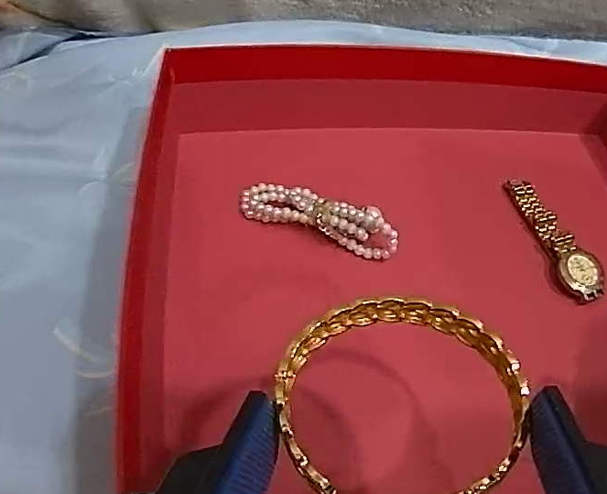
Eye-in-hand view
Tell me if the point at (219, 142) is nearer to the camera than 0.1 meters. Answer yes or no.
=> no
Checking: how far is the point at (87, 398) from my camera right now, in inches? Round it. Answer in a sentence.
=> The distance between the lens and the point at (87, 398) is 7 inches.
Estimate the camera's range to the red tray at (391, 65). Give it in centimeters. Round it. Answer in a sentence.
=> The range from the camera to the red tray at (391, 65) is 25 centimeters.
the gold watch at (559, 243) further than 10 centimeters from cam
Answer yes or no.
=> yes
